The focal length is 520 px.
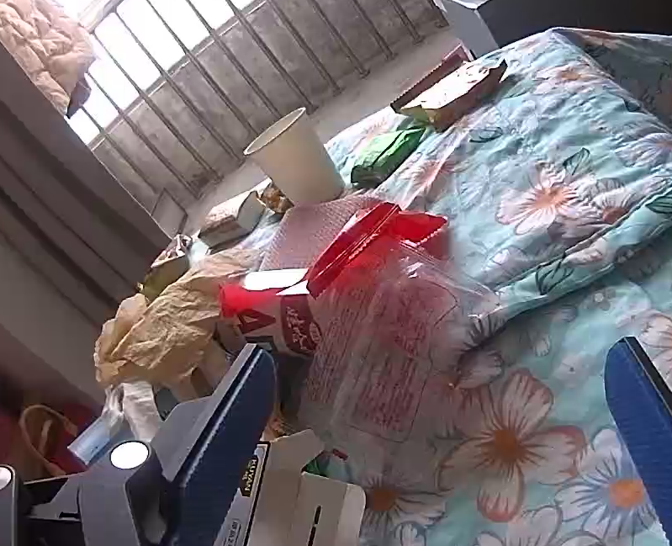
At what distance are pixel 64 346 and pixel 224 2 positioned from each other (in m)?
1.61

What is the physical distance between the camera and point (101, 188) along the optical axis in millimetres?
1342

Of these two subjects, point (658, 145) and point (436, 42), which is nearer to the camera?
point (658, 145)

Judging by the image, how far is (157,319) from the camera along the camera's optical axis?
14.20 inches

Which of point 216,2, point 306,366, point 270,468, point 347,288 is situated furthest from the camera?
point 216,2

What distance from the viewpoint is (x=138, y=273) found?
1.52 m

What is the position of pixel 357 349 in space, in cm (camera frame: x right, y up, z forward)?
(1.1, -4.1, 27.8)

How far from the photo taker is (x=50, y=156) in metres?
1.28

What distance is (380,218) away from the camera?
285 millimetres

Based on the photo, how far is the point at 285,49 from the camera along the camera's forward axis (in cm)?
226.2

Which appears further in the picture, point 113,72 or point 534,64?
point 113,72

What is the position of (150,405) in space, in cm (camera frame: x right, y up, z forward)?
(-12.0, -8.5, 30.9)

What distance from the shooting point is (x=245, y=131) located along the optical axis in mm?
2503

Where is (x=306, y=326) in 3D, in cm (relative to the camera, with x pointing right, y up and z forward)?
(-1.9, -3.3, 32.7)

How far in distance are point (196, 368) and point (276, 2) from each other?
86.78 inches

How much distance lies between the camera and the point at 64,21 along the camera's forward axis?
182.5cm

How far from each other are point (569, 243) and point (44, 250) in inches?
59.85

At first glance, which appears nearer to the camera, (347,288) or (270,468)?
(270,468)

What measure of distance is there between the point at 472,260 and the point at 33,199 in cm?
142.2

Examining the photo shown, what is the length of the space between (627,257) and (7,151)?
4.931 feet

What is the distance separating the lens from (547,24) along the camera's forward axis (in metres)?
0.92

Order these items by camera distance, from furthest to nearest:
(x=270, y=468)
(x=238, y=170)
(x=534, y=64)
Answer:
(x=238, y=170) → (x=534, y=64) → (x=270, y=468)

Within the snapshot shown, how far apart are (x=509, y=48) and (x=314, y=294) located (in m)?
0.38
